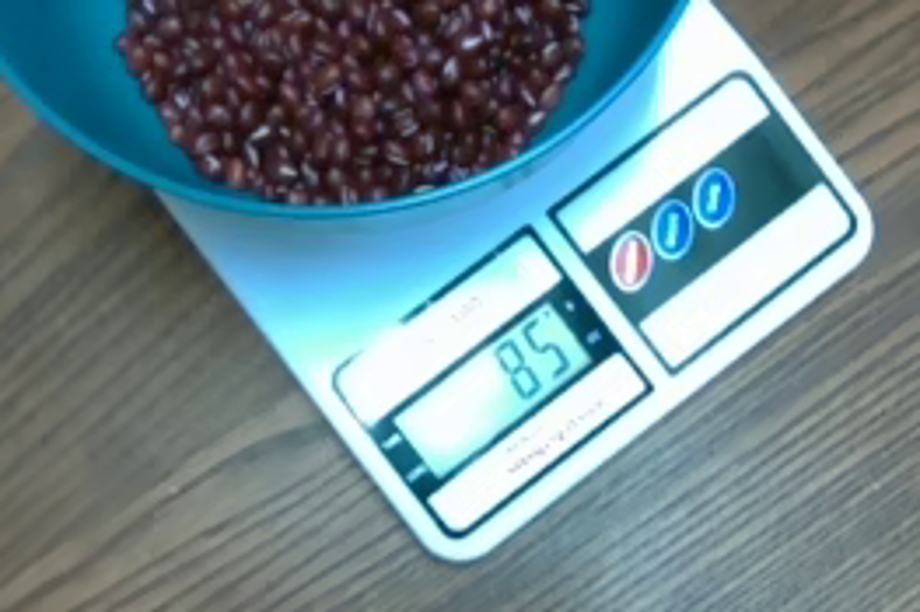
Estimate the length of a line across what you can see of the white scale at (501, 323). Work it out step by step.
Real span ≈ 15.1 cm
Opposite edges: (308, 388), (752, 53)
Apparent span = √((752 − 308)² + (388 − 53)²) = 556 px
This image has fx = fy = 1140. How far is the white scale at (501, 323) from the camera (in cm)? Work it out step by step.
Depth = focal length × real span / apparent span = 1140 × 15.1 / 556 = 31.0 cm
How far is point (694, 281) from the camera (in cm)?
30.7
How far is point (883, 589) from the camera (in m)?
0.313
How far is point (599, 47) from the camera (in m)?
0.283
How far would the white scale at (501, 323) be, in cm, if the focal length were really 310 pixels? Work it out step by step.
Depth = focal length × real span / apparent span = 310 × 15.1 / 556 = 8.4 cm
